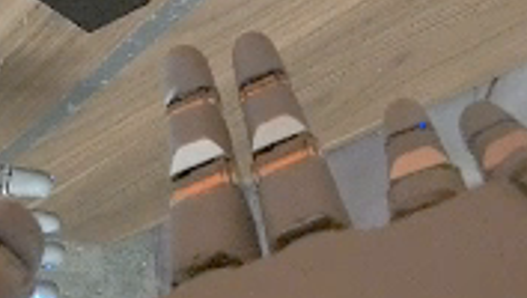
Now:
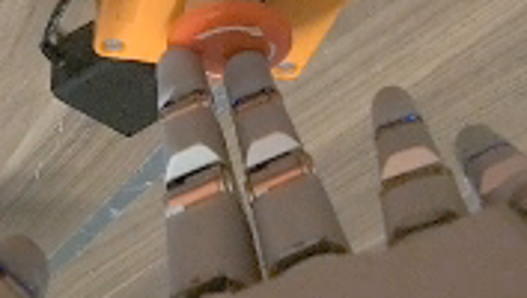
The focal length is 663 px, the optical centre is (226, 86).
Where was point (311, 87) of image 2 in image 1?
[263, 0]
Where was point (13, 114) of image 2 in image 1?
out of view
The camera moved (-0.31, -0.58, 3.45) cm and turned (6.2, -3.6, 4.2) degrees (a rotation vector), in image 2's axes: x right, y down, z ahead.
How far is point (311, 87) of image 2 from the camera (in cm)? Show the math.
Match in image 1: (263, 0)
Lens distortion: small, but non-square pixels can throw off triangulation
Depth ≈ 33.0 cm
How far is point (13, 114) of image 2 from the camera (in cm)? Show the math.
Match in image 1: out of view, so can't triangulate
Depth ≈ 33.4 cm
